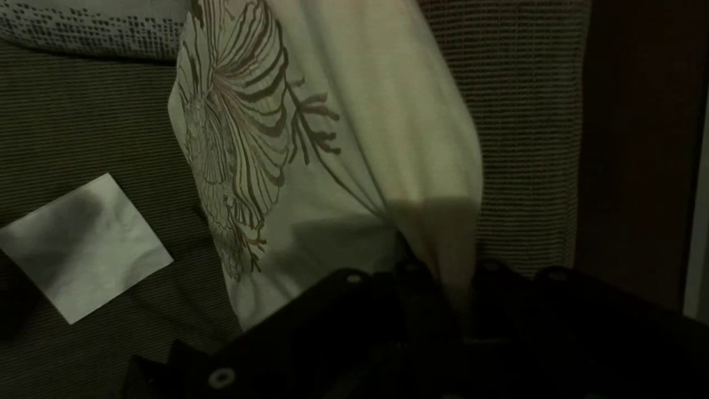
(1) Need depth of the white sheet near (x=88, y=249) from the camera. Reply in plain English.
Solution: It's about 61.2 cm away.
